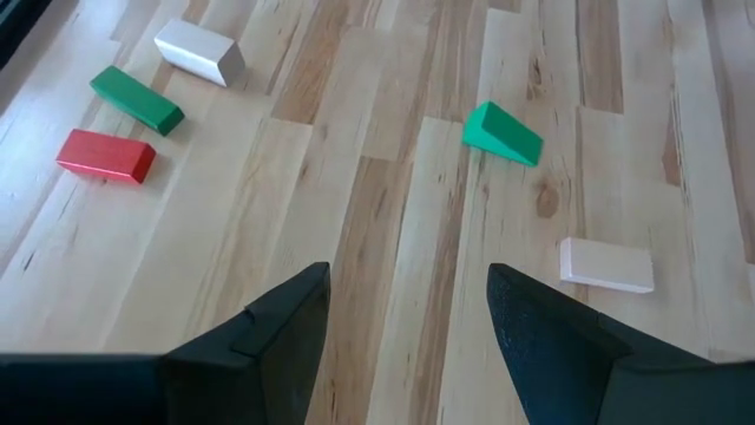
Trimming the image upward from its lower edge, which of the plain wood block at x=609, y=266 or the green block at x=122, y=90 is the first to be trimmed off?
The plain wood block.
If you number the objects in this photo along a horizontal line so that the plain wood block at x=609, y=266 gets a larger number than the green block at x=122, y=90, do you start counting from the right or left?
Left.
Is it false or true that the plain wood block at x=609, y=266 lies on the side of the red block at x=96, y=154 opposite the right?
False.
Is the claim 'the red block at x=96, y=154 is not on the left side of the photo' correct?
No.
